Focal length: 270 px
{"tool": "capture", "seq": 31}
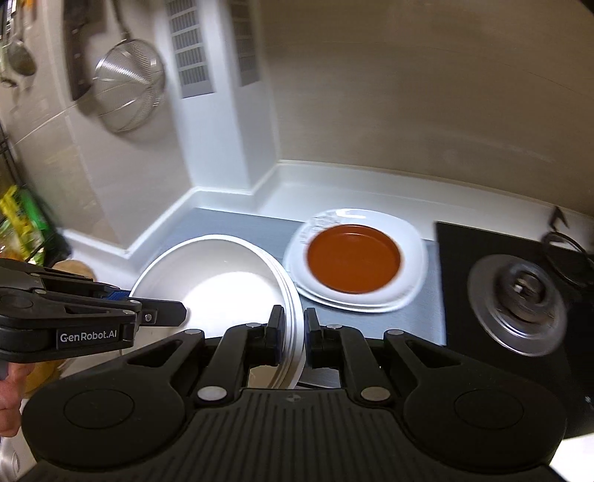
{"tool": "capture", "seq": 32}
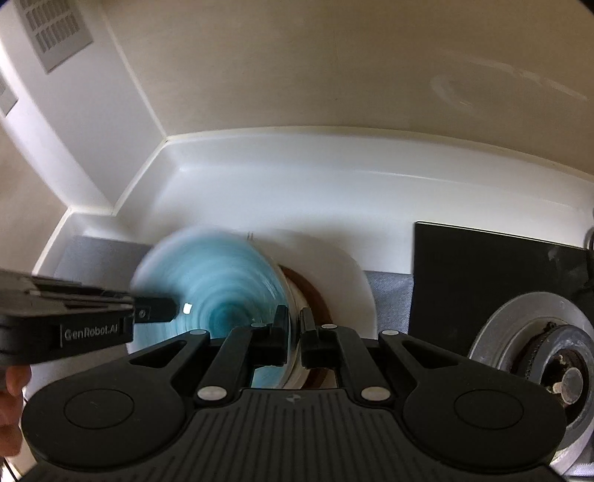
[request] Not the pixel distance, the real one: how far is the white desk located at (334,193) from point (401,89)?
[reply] 5.9 inches
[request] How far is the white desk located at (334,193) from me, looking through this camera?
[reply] 13.1 inches
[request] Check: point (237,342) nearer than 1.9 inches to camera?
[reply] no
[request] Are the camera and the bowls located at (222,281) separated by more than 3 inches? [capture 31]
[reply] yes
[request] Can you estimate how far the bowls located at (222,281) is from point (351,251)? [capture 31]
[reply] 11.7 inches
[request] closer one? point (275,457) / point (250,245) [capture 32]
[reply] point (275,457)
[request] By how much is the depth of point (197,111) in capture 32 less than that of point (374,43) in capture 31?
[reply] 2.6 inches
